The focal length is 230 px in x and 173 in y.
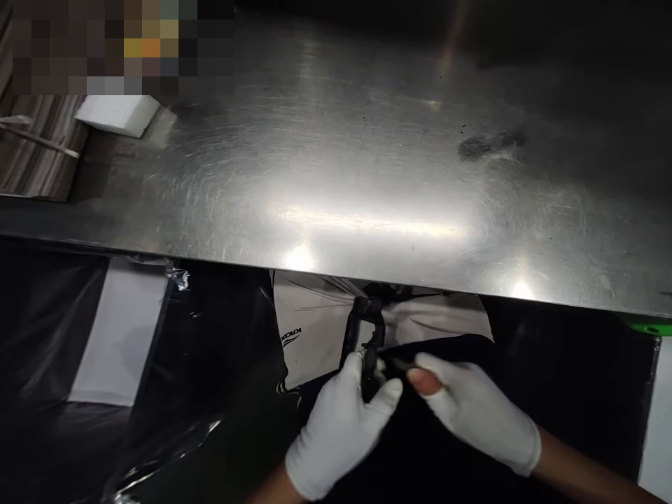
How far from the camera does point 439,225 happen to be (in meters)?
0.235

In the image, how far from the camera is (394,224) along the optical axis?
0.244m

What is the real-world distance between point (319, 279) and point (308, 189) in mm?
235

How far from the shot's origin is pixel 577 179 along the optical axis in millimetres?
209

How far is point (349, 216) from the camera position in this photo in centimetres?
25.4

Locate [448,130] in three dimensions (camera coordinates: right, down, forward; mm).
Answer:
(130, -188, 243)

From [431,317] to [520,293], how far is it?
19.4 cm

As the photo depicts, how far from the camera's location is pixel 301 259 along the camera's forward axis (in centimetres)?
25.9

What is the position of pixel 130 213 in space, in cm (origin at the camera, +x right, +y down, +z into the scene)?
(-21.4, -5.5, 29.8)

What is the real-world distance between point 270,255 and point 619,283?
392mm

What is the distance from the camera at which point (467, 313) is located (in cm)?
39.8

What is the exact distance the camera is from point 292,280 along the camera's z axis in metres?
0.444

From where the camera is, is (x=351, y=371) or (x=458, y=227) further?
(x=351, y=371)

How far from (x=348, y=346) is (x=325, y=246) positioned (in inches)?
9.91

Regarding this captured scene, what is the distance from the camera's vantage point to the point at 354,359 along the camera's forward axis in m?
0.280

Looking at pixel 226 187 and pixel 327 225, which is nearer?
pixel 327 225

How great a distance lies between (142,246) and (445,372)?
0.363 m

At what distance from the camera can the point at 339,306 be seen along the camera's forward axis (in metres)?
0.405

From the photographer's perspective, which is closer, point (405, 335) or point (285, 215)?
point (285, 215)

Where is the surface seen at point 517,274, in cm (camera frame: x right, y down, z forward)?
(20.0, 3.3, 21.7)

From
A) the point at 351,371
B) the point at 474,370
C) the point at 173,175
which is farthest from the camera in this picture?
the point at 173,175

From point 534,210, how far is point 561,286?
0.389 feet

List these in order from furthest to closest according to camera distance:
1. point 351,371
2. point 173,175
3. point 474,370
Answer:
point 173,175 → point 351,371 → point 474,370
